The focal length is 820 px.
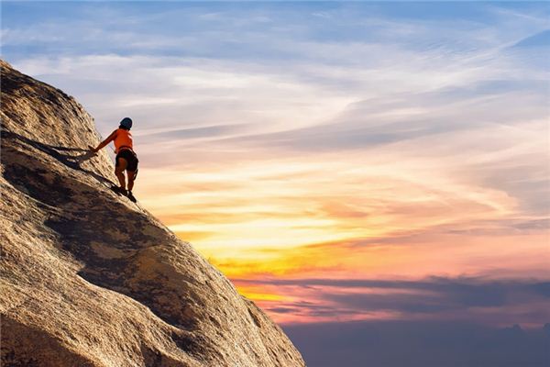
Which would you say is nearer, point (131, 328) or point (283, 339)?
point (131, 328)

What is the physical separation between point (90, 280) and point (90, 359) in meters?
4.85

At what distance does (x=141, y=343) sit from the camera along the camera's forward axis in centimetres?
1880

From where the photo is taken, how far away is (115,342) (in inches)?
709

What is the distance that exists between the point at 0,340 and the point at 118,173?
11441 millimetres

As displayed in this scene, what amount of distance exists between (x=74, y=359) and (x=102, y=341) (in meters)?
1.30

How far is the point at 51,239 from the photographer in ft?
71.6

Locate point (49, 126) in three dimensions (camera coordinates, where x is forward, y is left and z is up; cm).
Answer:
(2711, 746, 189)

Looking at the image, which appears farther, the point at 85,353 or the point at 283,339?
the point at 283,339

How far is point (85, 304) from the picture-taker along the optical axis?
18.5m

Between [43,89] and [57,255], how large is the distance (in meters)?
9.41

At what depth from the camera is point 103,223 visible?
23.8 metres

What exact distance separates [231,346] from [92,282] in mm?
4008

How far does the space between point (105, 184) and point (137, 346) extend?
8.84 metres

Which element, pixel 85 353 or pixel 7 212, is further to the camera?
pixel 7 212

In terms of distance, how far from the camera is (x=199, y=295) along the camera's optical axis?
2216 cm

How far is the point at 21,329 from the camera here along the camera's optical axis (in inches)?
639

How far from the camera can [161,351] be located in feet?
62.4

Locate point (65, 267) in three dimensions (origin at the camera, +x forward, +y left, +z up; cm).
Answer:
(2014, 514, -206)

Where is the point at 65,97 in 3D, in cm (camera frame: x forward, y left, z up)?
(2942, 751, 307)

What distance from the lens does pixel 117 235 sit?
2369 centimetres

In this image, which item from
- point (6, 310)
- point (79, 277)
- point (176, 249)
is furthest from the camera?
point (176, 249)

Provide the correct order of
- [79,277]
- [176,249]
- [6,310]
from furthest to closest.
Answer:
[176,249] → [79,277] → [6,310]
